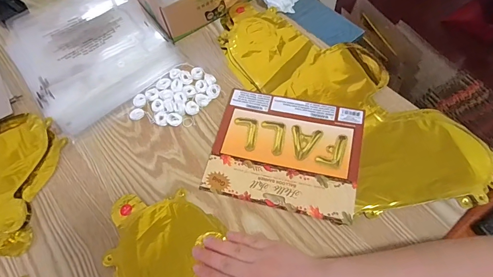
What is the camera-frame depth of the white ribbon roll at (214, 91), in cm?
47.6
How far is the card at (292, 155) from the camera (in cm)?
42.4
